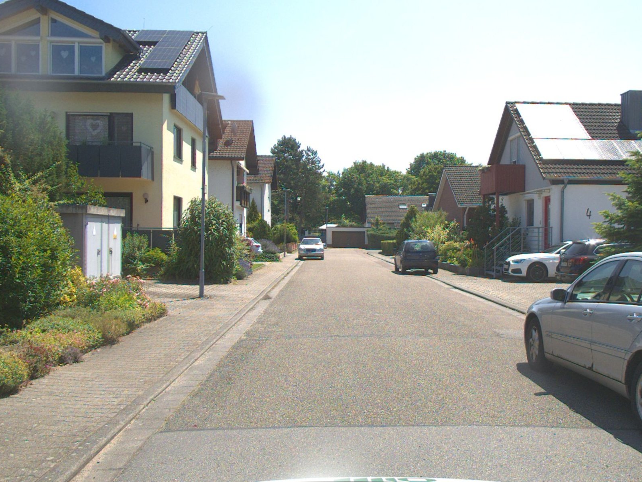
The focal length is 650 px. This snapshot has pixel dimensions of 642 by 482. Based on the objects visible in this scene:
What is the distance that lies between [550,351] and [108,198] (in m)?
15.9

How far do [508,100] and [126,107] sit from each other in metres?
16.6

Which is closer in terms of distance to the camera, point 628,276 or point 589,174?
point 628,276

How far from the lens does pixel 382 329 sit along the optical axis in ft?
35.2

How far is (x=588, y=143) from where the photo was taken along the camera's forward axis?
25346 millimetres

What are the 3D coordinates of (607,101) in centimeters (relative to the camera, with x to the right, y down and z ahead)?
(1326, -615, 2937)

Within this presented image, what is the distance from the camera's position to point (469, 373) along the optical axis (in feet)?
23.7

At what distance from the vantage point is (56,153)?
18238 mm

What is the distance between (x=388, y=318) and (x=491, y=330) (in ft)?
7.01

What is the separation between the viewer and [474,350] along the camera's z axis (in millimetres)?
8691

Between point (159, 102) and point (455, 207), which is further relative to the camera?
point (455, 207)

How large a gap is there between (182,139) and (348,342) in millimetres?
20157

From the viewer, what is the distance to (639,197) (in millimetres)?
13804

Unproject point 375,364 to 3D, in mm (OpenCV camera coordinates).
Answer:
(656, 1424, 7804)

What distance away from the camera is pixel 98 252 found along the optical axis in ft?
57.8

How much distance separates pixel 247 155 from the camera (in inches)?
2034

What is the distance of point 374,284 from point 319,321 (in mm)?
8880

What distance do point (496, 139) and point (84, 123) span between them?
736 inches

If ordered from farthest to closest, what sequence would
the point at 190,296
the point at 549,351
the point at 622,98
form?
the point at 622,98 → the point at 190,296 → the point at 549,351

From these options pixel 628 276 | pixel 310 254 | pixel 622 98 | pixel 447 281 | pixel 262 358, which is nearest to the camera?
pixel 628 276

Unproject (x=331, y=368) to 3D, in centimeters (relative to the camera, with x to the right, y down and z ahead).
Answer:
(12, 140, 747)

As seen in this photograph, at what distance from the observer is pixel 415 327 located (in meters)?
10.9

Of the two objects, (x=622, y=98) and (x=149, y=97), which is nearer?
(x=149, y=97)
